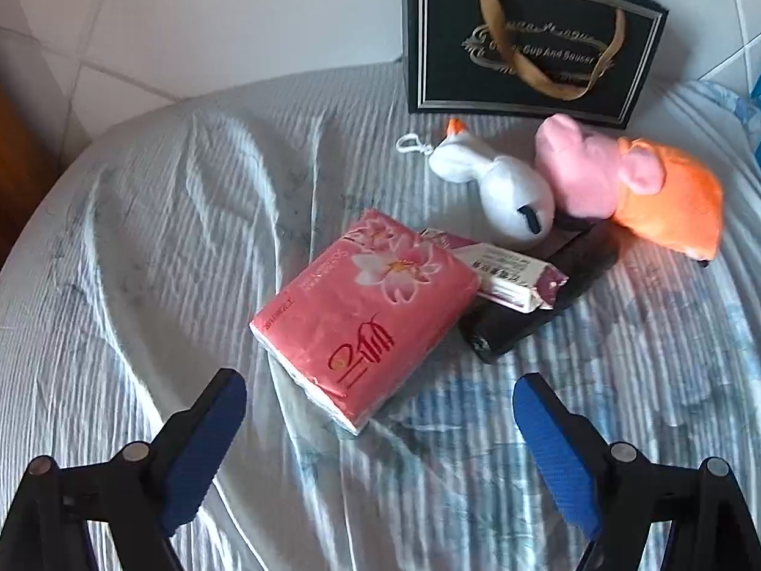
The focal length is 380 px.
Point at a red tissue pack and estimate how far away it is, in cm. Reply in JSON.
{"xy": [371, 323], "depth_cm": 19.9}
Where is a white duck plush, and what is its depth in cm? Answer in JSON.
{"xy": [499, 189], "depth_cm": 25.4}
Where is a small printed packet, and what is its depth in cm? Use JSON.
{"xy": [506, 275], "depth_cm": 22.3}
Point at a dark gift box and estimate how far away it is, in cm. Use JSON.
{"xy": [531, 41], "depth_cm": 29.2}
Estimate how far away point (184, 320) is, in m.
0.268
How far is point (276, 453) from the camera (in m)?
0.214
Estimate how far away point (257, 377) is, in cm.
24.3
